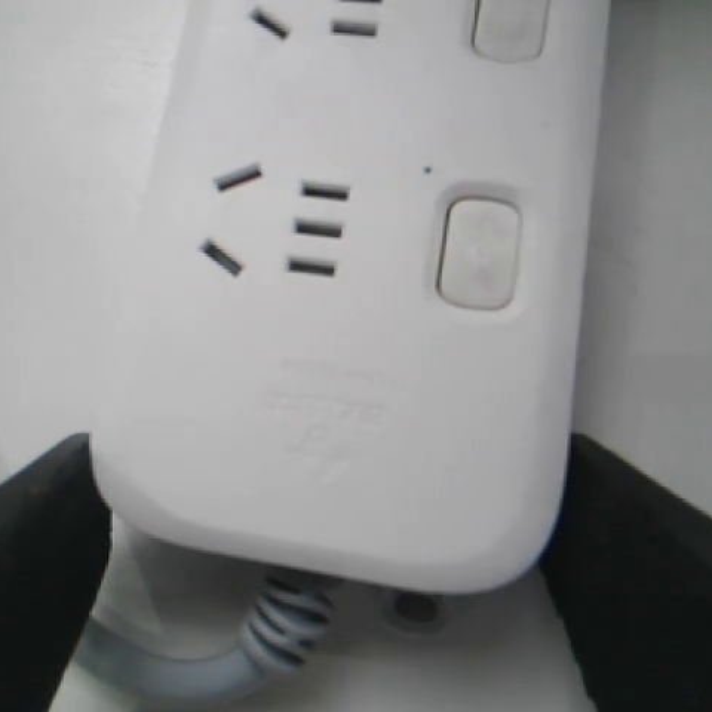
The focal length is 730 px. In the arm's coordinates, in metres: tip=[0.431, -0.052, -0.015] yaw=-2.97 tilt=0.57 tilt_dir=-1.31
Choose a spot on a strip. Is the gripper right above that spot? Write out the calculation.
Strip: at (343, 386)
Where the gripper would land: (333, 517)
Error right in the image ≈ 0.003 m
Error up in the image ≈ 0.018 m
Image right, in the arm's axes = (cos(yaw), sin(yaw)) = (cos(-2.97), sin(-2.97)) = (-0.985, -0.171)
Image up, in the arm's axes = (-sin(yaw), cos(yaw)) = (0.171, -0.985)
Move = error right × image right + error up × image up = 0.003 × (-0.985, -0.171) + 0.018 × (0.171, -0.985) = (0.000, -0.018) m
New position = tip + move = (0.431, -0.052) + (0.000, -0.018) = (0.431, -0.070) m
Length of the move = √(0.000² + (-0.018)²) = 0.018 m
Lined up (within 0.02 m)? 0.018 < 0.02, so yes
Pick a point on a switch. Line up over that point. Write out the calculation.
Switch: at (478, 251)
Where the gripper would land: (333, 517)
Error right in the image ≈ 0.021 m
Error up in the image ≈ 0.036 m
Image right, in the arm's axes = (cos(yaw), sin(yaw)) = (cos(-2.97), sin(-2.97)) = (-0.985, -0.171)
Image up, in the arm's axes = (-sin(yaw), cos(yaw)) = (0.171, -0.985)
Move = error right × image right + error up × image up = 0.021 × (-0.985, -0.171) + 0.036 × (0.171, -0.985) = (-0.015, -0.039) m
New position = tip + move = (0.431, -0.052) + (-0.015, -0.039) = (0.416, -0.091) m
Length of the move = √((-0.015)² + (-0.039)²) = 0.042 m
Lined up before the move (within 0.02 m)? 0.042 ≥ 0.02, so no
